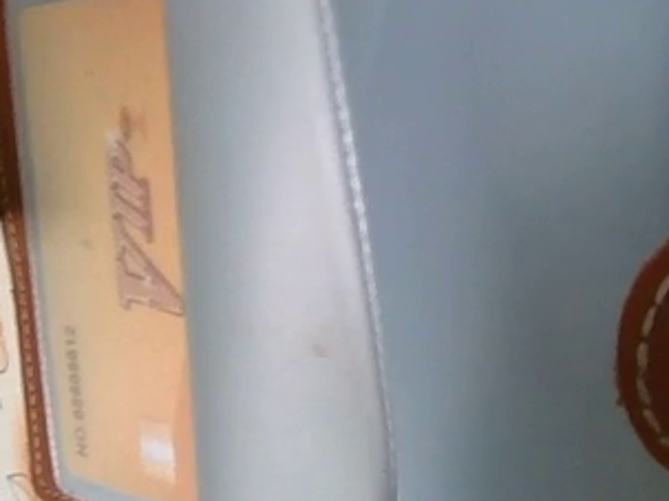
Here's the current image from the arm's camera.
- camera to the point at x=354, y=78 distance pls
In mm, please. A rough figure will do. Return JSON.
- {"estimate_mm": 110}
- The point at x=208, y=305 closer than 170 mm to the lens? Return JSON.
- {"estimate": true}
- Tell me how far into the scene the point at x=60, y=327 sits, measured from the camera. In mm, please. A rough figure will do. Return JSON.
- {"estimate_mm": 160}
- Distance from camera: which is greater, the point at x=199, y=129 or the point at x=643, y=299? Return JSON.
- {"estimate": "point at x=199, y=129"}
- What's the spatial distance between the point at x=623, y=484 and the point at x=495, y=440, in mm? A rough figure will do. Return JSON.
- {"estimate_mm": 17}
- Give me the range from the camera to the point at x=623, y=484. In mm, please. A rough figure will do. Return JSON.
- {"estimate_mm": 96}
- Estimate the true distance between the point at x=354, y=78 and the point at x=60, y=327. In mm, please. A rough figure will do. Return JSON.
- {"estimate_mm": 81}
